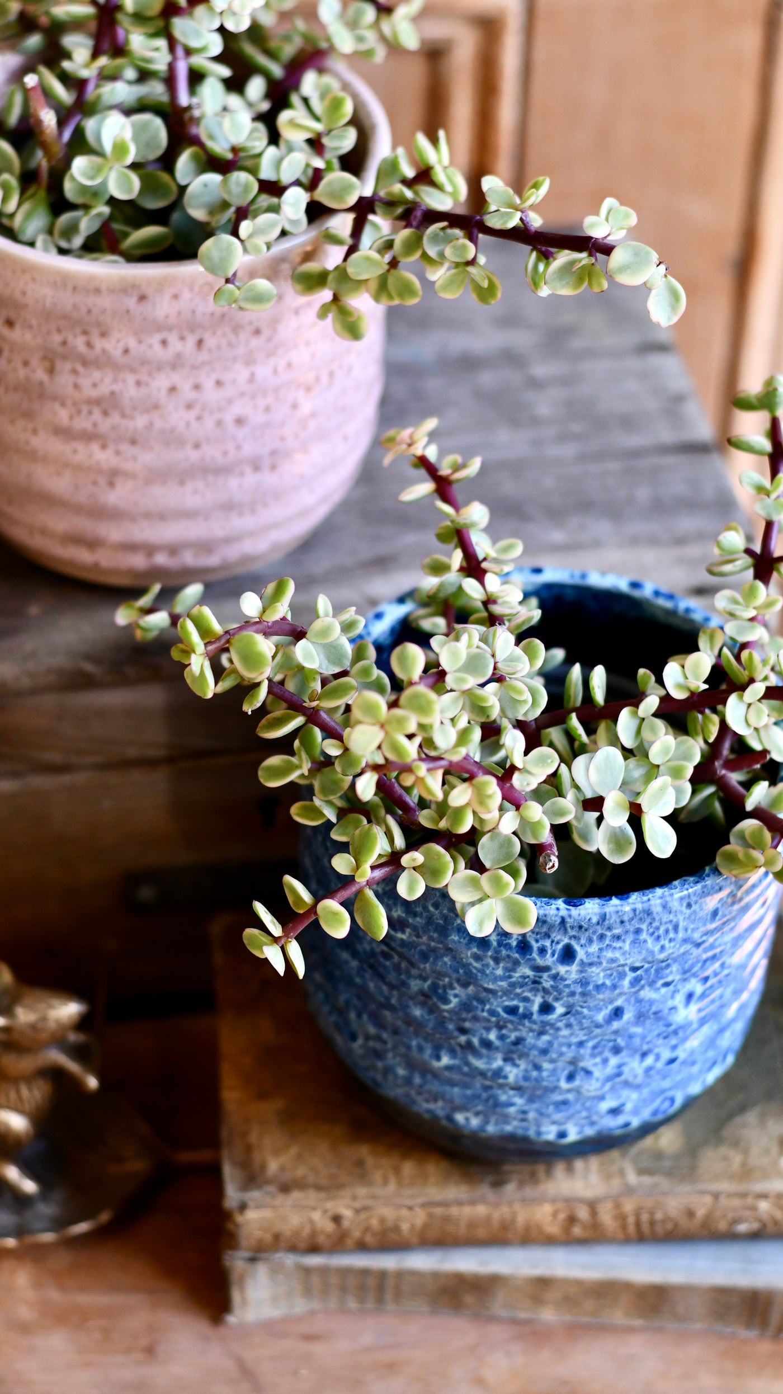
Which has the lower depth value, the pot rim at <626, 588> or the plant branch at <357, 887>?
The plant branch sits closer.
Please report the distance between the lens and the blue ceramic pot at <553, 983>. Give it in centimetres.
Depth: 54.1 centimetres.
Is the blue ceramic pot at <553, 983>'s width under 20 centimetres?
Yes
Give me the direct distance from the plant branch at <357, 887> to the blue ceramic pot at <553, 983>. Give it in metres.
About 0.062 metres, straight-line.
